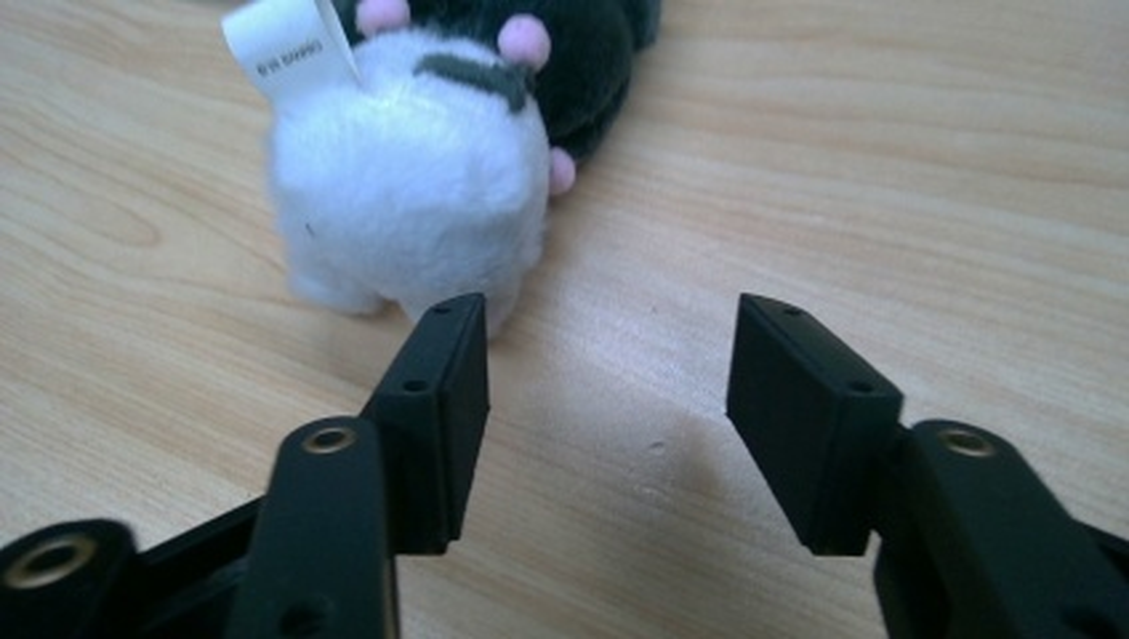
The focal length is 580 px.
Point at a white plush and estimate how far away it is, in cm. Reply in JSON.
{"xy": [408, 166], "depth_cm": 9.2}
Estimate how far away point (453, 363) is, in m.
0.08
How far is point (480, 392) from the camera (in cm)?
9.5
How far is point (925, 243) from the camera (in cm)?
14.0
